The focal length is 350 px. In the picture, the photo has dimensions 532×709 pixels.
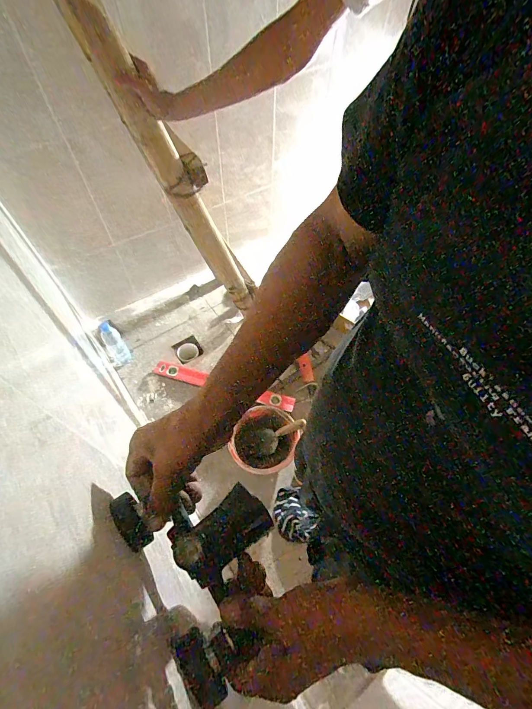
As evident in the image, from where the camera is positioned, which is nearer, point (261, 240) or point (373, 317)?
point (373, 317)

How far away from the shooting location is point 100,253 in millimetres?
1345

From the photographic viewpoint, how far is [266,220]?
168.8 cm

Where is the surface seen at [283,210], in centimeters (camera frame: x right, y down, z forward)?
(8.6, -71.1, 170.5)

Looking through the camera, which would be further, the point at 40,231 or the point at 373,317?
the point at 40,231

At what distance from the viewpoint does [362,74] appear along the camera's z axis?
1.35m

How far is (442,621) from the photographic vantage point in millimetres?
281

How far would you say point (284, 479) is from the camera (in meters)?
0.40

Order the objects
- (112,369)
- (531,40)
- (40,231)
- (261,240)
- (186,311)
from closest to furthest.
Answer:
(531,40), (40,231), (112,369), (186,311), (261,240)

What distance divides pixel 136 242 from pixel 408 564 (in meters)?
1.42

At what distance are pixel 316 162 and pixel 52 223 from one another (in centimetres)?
111.1

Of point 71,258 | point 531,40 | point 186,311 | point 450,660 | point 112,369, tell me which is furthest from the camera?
point 186,311

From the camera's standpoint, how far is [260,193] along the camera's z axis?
1576mm

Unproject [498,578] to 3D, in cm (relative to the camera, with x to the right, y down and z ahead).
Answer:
(18.8, 18.1, 28.0)

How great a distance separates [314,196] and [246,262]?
0.48 metres

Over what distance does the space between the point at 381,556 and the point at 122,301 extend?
1.50m

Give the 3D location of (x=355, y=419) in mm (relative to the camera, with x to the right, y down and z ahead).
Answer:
(103, 74, 397)

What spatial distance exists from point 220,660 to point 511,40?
51.8 centimetres

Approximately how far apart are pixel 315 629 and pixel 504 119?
438 millimetres

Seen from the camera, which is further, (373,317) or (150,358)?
(150,358)

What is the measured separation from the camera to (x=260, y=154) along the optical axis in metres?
1.46

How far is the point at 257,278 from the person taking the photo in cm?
183.7

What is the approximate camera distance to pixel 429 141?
261 millimetres
